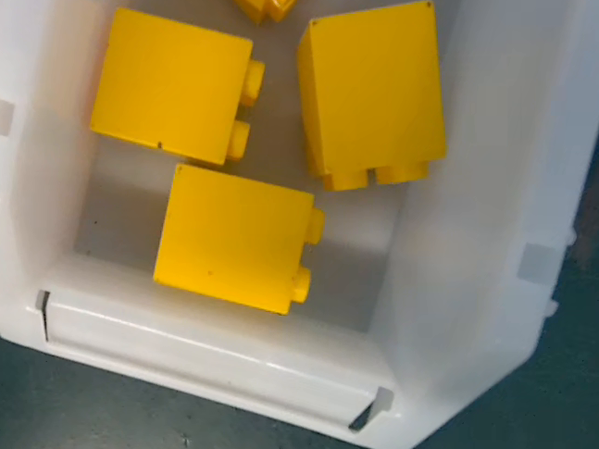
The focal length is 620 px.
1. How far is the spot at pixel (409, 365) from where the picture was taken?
Around 0.170 m.
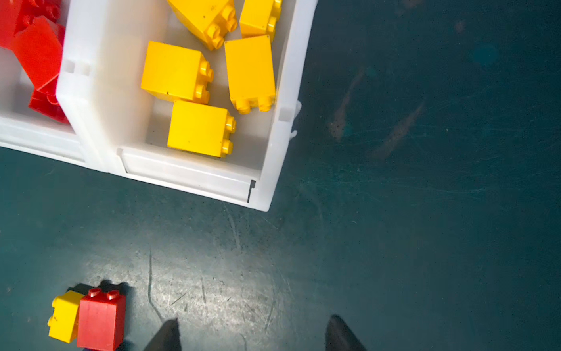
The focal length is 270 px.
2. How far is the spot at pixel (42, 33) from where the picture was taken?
Around 0.167 m.
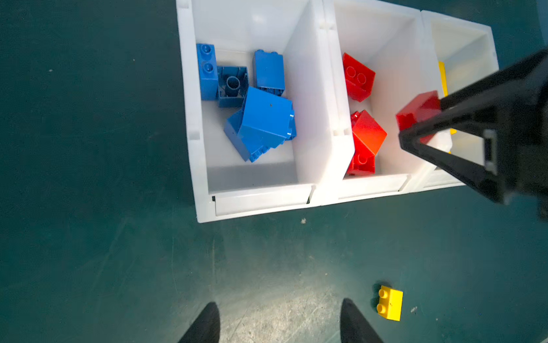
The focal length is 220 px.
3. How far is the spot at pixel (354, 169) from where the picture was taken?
Around 0.259 m.
